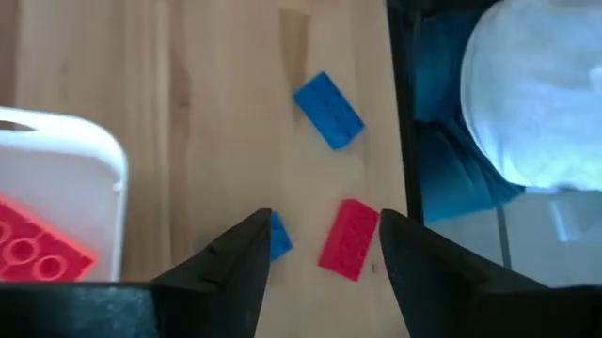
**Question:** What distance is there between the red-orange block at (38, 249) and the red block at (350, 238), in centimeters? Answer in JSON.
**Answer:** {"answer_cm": 21}

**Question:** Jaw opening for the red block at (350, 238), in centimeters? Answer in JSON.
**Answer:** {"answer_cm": 4}

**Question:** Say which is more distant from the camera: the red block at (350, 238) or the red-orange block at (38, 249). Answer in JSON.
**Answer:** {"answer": "red block"}

